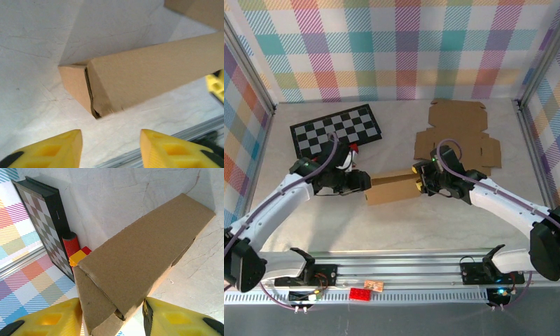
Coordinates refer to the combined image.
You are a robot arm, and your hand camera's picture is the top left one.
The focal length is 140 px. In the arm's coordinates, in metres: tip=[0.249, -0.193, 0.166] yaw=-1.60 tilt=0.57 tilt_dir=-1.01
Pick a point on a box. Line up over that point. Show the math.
Box: pixel (150, 70)
Going straight down, the gripper lands at: (66, 94)
Gap right in the picture ≈ 0.035 m
Gap up in the picture ≈ 0.044 m
Picture right, in the arm's axes = (cos(yaw), sin(yaw)) = (cos(-1.60), sin(-1.60)) = (-0.029, -1.000)
Picture up, in the arm's axes = (-sin(yaw), cos(yaw)) = (1.000, -0.029)
Move = gap right × picture right + gap up × picture up = 0.035 × (-0.029, -1.000) + 0.044 × (1.000, -0.029) = (0.043, -0.036) m
Goal = tip + move = (0.249, -0.193) + (0.043, -0.036) = (0.292, -0.229) m
Distance to move = √(0.043² + (-0.036)²) = 0.056 m
Already lined up (within 0.02 m)? 0.056 ≥ 0.02, so no
